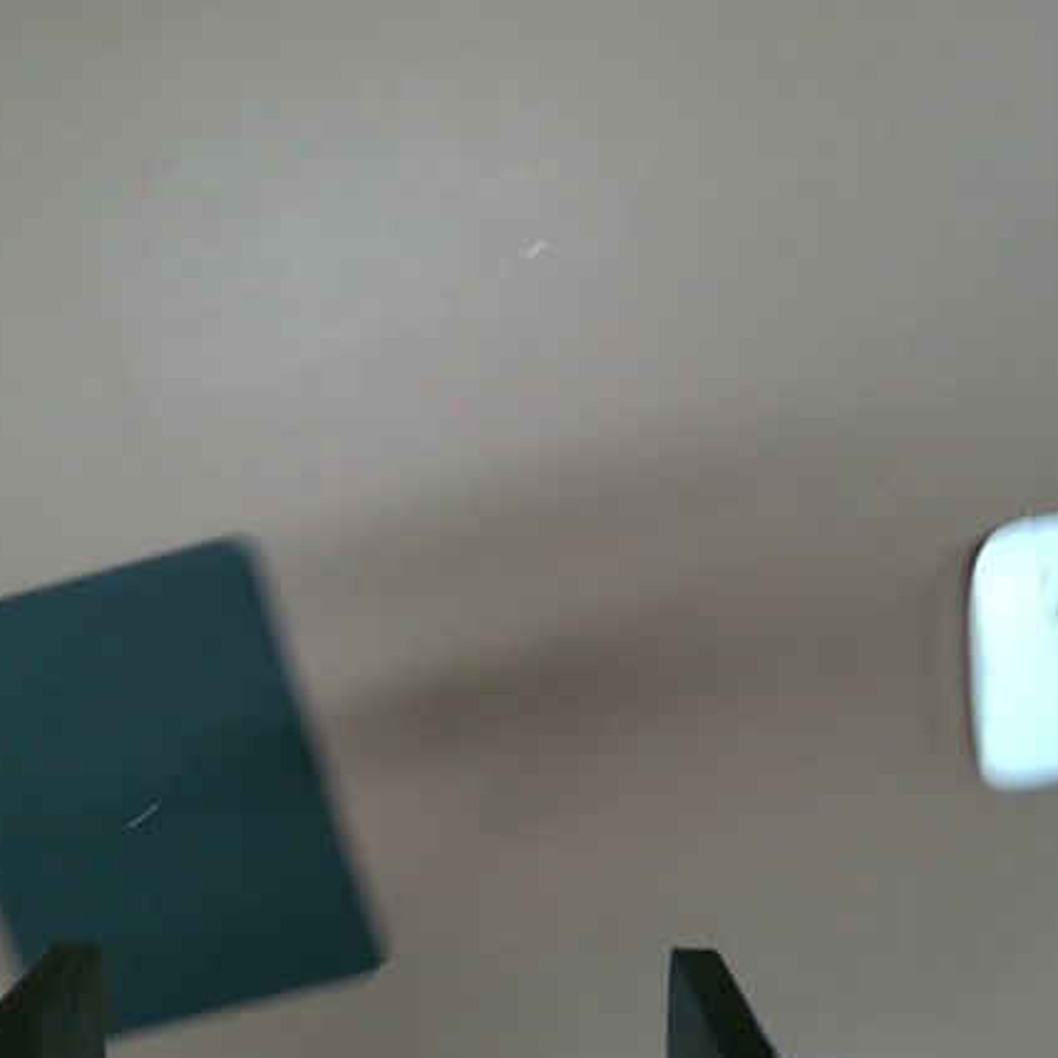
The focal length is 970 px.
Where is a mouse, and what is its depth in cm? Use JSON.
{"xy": [1049, 654], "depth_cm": 40.3}
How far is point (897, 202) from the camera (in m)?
0.372
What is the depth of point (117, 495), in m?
0.385
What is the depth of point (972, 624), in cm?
40.6
